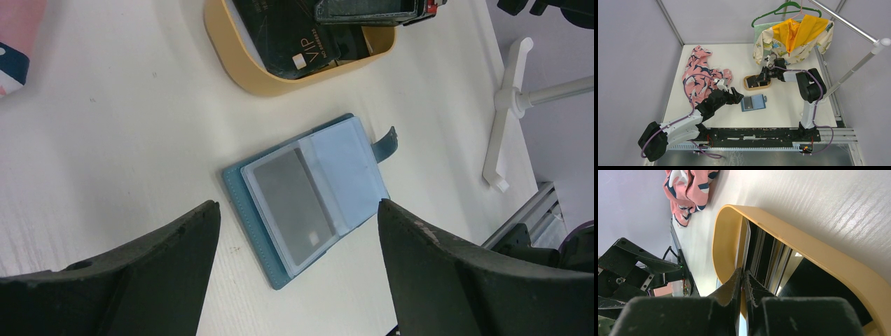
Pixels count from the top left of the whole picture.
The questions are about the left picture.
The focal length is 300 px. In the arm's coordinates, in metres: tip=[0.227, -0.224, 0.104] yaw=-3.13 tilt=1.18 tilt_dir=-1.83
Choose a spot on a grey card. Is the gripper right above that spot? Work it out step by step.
Grey card: at (291, 206)
Going straight down, the gripper lands at: (228, 217)
Gap right in the image ≈ 0.048 m
Gap up in the image ≈ 0.009 m
Image right, in the arm's axes = (cos(yaw), sin(yaw)) = (cos(-3.13), sin(-3.13)) = (-1.000, -0.012)
Image up, in the arm's axes = (-sin(yaw), cos(yaw)) = (0.012, -1.000)
Move = gap right · image right + gap up · image up = 0.048 · (-1.000, -0.012) + 0.009 · (0.012, -1.000) = (-0.048, -0.010) m
New position = tip + move = (0.227, -0.224) + (-0.048, -0.010) = (0.179, -0.234) m
Length of the move = √((-0.048)² + (-0.010)²) = 0.049 m
Lined up (within 0.02 m)? 0.049 ≥ 0.02, so no
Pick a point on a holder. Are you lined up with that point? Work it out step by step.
Holder: at (343, 168)
Going straight down, the gripper lands at: (228, 217)
Gap right in the image ≈ 0.106 m
Gap up in the image ≈ 0.048 m
Image right, in the arm's axes = (cos(yaw), sin(yaw)) = (cos(-3.13), sin(-3.13)) = (-1.000, -0.012)
Image up, in the arm's axes = (-sin(yaw), cos(yaw)) = (0.012, -1.000)
Move = gap right · image right + gap up · image up = 0.106 · (-1.000, -0.012) + 0.048 · (0.012, -1.000) = (-0.105, -0.049) m
New position = tip + move = (0.227, -0.224) + (-0.105, -0.049) = (0.122, -0.273) m
Length of the move = √((-0.105)² + (-0.049)²) = 0.116 m
Lined up (within 0.02 m)? 0.116 ≥ 0.02, so no
